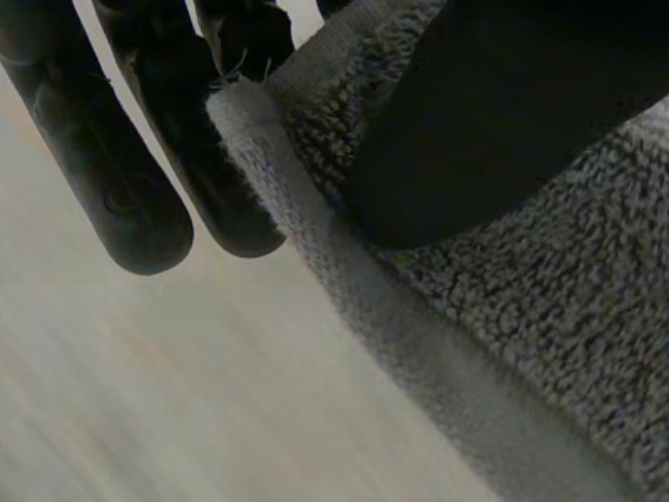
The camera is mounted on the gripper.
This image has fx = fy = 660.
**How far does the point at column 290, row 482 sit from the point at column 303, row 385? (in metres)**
0.079

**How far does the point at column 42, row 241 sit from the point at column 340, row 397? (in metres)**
0.279

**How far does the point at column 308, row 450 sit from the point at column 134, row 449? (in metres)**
0.142

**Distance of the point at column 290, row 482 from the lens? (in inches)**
20.9

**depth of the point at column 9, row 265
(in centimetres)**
54.1

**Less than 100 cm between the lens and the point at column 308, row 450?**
yes

